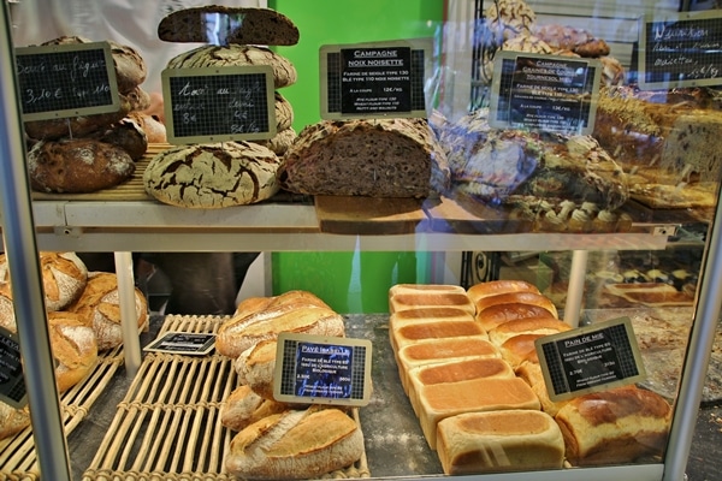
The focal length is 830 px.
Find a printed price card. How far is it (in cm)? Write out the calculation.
Pixel: (219, 104)
Edges: (164, 105), (274, 102)
Size in the image = √((274 − 164)² + (105 − 102)²) = 110 px
True size ≈ 15.0 cm
Distance = focal length × true size / size in the image = 830 × 15.0 / 110 = 113.2 cm
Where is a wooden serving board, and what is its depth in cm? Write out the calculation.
Pixel: (370, 215)
Edges: (317, 213), (427, 219)
Size in the image = √((427 − 317)² + (219 − 213)²) = 110 px
True size ≈ 15.2 cm
Distance = focal length × true size / size in the image = 830 × 15.2 / 110 = 114.7 cm
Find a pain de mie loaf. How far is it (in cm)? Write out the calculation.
Pixel: (499, 443)
Edges: (437, 444), (563, 440)
Size in the image = √((563 − 437)² + (444 − 440)²) = 126 px
True size ≈ 18.4 cm
Distance = focal length × true size / size in the image = 830 × 18.4 / 126 = 121.2 cm
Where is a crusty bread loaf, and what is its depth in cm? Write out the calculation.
Pixel: (368, 164)
Edges: (284, 160), (445, 159)
Size in the image = √((445 − 284)² + (160 − 159)²) = 161 px
True size ≈ 23.1 cm
Distance = focal length × true size / size in the image = 830 × 23.1 / 161 = 119.1 cm
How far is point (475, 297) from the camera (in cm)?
159.8
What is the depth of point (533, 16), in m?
1.413
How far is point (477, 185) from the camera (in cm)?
122.5
